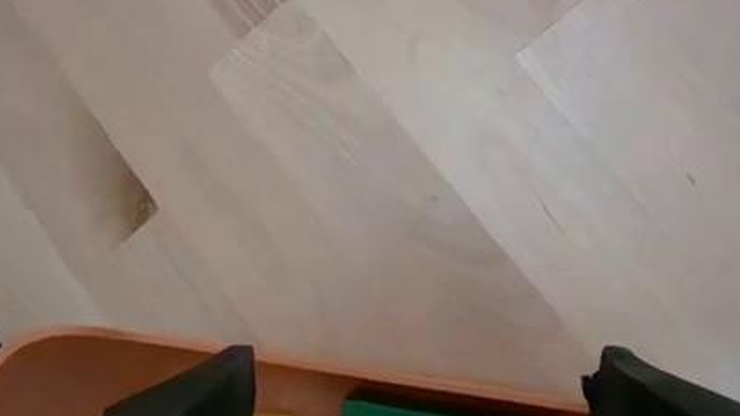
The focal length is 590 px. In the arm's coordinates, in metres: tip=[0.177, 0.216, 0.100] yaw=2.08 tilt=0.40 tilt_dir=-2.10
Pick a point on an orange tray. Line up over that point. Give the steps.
Orange tray: pixel (59, 371)
Spot straight below the gripper: (464, 310)
Gap right in the image: about -0.118 m
Gap up in the image: about -0.014 m
Image right, in the arm's axes = (cos(yaw), sin(yaw)) = (cos(2.08), sin(2.08)) = (-0.487, 0.873)
Image up, in the arm's axes = (-sin(yaw), cos(yaw)) = (-0.873, -0.487)
Move = gap right * image right + gap up * image up = -0.118 * (-0.487, 0.873) + (-0.014) * (-0.873, -0.487) = (0.070, -0.096) m
Target = tip + move = (0.177, 0.216) + (0.070, -0.096) = (0.247, 0.120) m
Length of the move = sqrt(0.070^2 + (-0.096)^2) = 0.119 m
Lined up already (within 0.02 m)? 0.119 >= 0.02, so no
